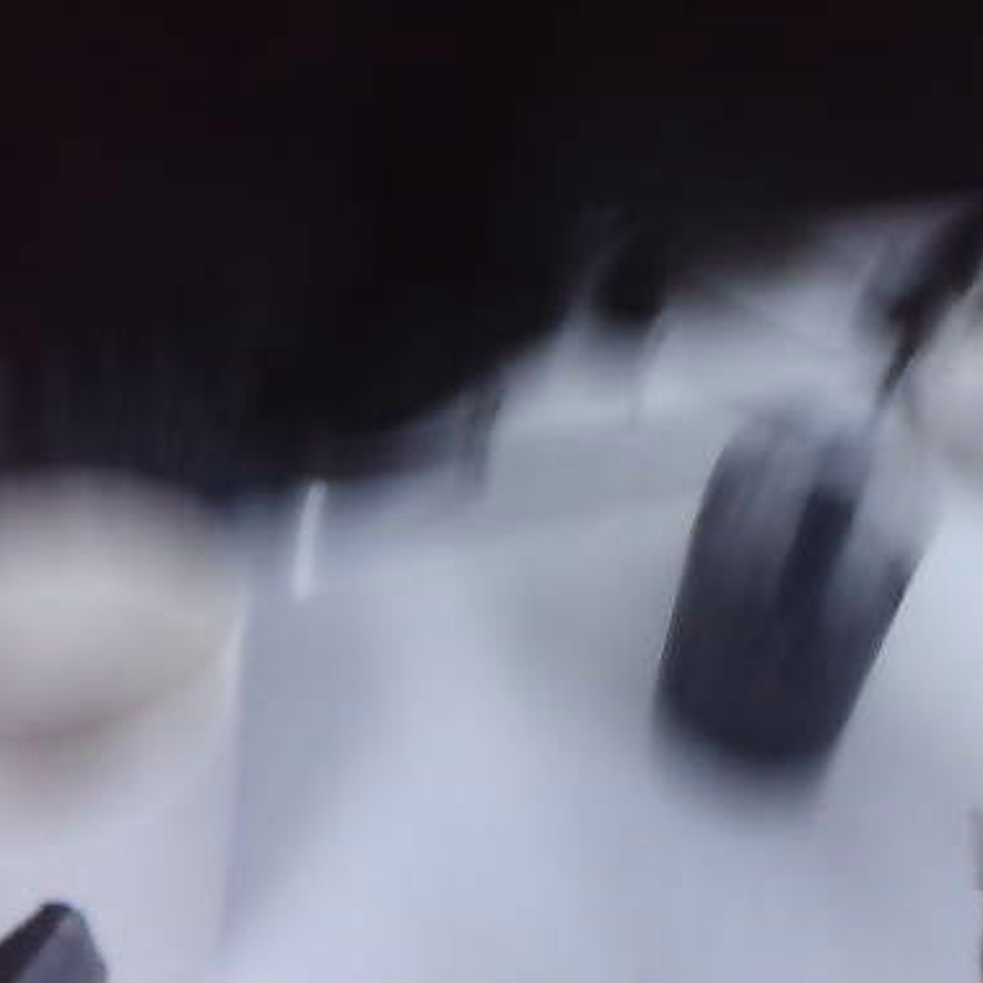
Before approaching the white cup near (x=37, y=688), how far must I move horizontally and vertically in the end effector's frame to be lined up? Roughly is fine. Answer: 15 cm left and 13 cm down.
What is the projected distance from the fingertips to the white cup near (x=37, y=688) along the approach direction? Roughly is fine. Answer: 18 cm.
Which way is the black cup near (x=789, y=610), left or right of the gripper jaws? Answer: Right.
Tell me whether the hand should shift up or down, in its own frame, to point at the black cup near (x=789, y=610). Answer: Down.
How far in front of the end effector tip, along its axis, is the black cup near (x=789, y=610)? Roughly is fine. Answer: 23 cm.
